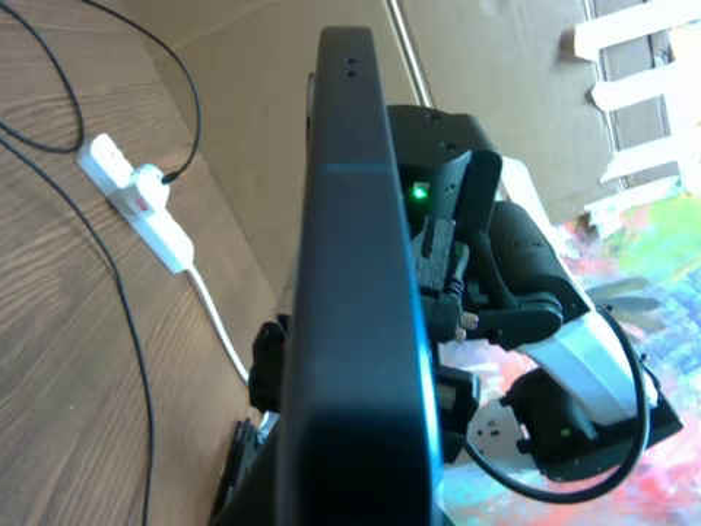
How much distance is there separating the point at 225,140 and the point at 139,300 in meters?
0.449

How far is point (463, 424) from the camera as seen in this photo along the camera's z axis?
0.732 feet

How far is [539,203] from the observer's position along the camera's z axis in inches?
38.37

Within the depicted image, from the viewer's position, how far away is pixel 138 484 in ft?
1.465

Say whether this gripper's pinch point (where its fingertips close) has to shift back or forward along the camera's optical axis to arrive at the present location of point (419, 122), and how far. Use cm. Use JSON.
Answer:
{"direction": "forward", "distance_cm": 14.1}

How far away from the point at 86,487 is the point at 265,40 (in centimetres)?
74.3

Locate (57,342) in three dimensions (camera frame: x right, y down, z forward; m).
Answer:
(-0.267, 0.073, 0.412)

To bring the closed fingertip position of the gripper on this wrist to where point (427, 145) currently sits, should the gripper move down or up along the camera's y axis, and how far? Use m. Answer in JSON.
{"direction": "up", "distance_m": 0.088}

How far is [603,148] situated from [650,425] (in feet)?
2.237

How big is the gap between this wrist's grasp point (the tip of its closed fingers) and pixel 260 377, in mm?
117

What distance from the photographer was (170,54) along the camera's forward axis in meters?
0.850

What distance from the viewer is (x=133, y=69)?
0.764m

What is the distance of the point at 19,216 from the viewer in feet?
1.373

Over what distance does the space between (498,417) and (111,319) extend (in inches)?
16.22

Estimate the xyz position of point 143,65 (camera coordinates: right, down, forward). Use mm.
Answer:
(-365, -349, 810)

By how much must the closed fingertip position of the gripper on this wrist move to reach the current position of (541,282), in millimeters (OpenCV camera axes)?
(112, -23, 174)

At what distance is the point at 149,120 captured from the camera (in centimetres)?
75.7

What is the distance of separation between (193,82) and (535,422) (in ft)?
2.580

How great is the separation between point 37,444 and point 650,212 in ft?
3.608

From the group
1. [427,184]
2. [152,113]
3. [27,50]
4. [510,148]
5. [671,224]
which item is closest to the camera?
[427,184]

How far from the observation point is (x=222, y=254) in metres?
0.840

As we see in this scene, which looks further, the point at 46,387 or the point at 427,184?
the point at 46,387

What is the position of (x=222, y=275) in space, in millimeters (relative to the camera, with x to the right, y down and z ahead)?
(-222, 22, 809)

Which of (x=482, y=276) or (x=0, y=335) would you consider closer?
(x=482, y=276)

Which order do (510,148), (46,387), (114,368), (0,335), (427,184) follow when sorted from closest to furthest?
1. (427,184)
2. (0,335)
3. (46,387)
4. (114,368)
5. (510,148)

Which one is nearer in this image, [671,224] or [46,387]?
[46,387]

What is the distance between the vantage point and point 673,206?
3.269 ft
